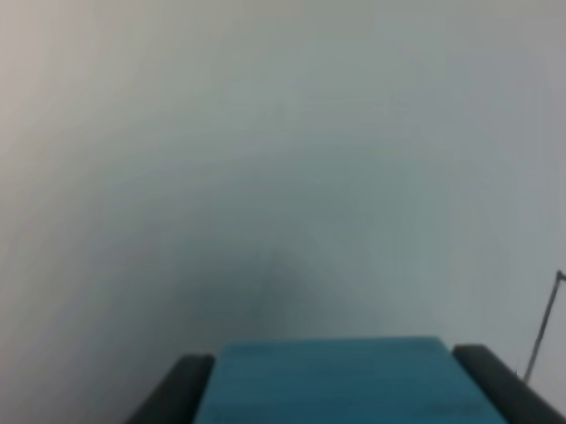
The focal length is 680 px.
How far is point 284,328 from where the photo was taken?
0.858 feet

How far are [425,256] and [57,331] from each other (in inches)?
5.68

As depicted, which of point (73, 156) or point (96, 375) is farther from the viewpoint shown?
point (73, 156)

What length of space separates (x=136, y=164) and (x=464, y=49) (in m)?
0.140

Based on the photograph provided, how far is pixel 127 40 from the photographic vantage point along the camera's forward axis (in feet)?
0.762

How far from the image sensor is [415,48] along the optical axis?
26.9cm

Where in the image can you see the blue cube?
(347, 410)

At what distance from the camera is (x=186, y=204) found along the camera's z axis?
24.4cm

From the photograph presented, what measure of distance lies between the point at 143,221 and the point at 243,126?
0.050 m

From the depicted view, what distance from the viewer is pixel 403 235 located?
27.5 centimetres

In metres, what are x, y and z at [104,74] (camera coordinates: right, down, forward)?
(-0.060, -0.046, 0.231)

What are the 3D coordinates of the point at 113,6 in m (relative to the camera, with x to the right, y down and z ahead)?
(-0.056, -0.068, 0.230)

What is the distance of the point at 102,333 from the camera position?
0.780 ft

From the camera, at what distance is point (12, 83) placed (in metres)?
0.222

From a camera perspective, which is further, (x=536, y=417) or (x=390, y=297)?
(x=390, y=297)

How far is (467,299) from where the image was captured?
0.947ft

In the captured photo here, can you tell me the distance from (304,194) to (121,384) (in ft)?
0.311

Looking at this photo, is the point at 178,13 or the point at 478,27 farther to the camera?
the point at 478,27
